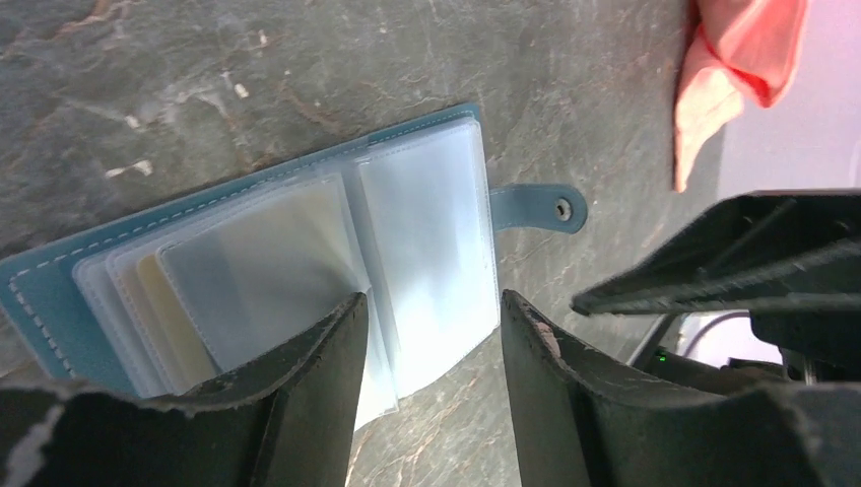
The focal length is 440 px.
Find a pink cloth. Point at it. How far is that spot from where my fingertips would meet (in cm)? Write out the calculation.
Where the fingertips would meet: at (431, 300), depth: about 14.9 cm
Pink cloth: at (742, 53), depth: about 34.7 cm
Forward = object depth - fingertip depth = 34.7 - 14.9 = 19.8 cm
Right of the fingertips: about 24.5 cm
Down from the fingertips: about -17.2 cm
Distance = sqrt(forward^2 + right^2 + down^2) = sqrt(19.8^2 + 24.5^2 + (-17.2)^2) = 35.9 cm
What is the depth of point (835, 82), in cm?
50.4
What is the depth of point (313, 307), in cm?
13.8
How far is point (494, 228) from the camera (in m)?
0.213
